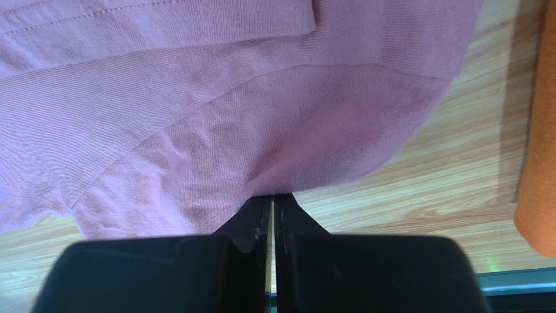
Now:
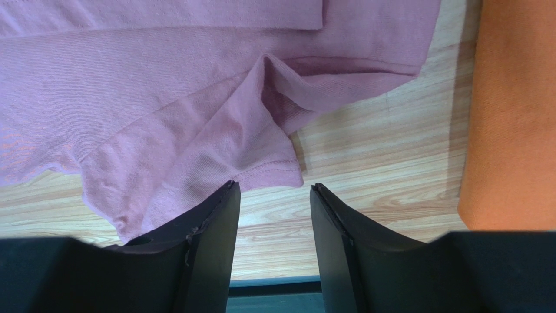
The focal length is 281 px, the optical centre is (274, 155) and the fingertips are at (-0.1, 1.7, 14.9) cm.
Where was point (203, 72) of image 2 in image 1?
[175, 102]
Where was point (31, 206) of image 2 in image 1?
[44, 243]
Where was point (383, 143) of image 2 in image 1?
[412, 153]
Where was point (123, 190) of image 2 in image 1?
[125, 228]
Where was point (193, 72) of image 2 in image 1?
[164, 103]
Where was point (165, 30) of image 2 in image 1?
[121, 57]
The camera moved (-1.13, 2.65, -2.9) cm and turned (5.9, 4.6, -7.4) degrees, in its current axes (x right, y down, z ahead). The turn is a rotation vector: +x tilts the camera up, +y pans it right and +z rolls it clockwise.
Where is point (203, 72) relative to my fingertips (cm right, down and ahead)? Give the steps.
Match in image 1: (175, 102)
Lens distortion: small
Corrected for the turn = (175, 102) rotated by (-5.9, -4.6, 7.4) degrees = (157, 116)
Disparity in x = 157 - 203 = -46 px
Pixels from centre = 157 - 274 = -117 px
Depth = (focal length · move right - pixels from centre · move ahead) / disparity = (281 · (-1.13) - (-117) · (-2.9)) / (-46) = (-317.53 - 339.3) / (-46) = -656.83 / (-46) = 14.3 cm
Right of the camera = (x - centre x) · depth / focal length = (203 - 274) · 14.3 / 281 = -3.6 cm
Down from the camera = (y - centre y) · depth / focal length = (72 - 155) · 14.3 / 281 = -4.2 cm
Offset = (right, down, depth) - fingertips = (-3.6, -4.2, 14.3) - (-0.1, 1.7, 14.9) = (-3.5, -5.9, -0.6) cm
Is that point where the fingertips would close? no
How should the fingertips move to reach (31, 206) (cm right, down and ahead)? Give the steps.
Match in image 1: (44, 243)
Lens distortion: small
Corrected for the turn = (44, 243) rotated by (-5.9, -4.6, 7.4) degrees = (-18, 248)
Disparity in x = -18 - 31 = -49 px
Pixels from centre = -18 - 274 = -292 px
Depth = (focal length · move right - pixels from centre · move ahead) / disparity = (281 · (-1.13) - (-292) · (-2.9)) / (-49) = (-317.53 - 846.8) / (-49) = -1164.33 / (-49) = 23.8 cm
Right of the camera ≈ -20.9 cm
Down from the camera ≈ 4.3 cm
Offset = (right, down, depth) - fingertips = (-20.9, 4.3, 23.8) - (-0.1, 1.7, 14.9) = (-20.8, 2.6, 8.9) cm
Is that point where the fingertips would close? no
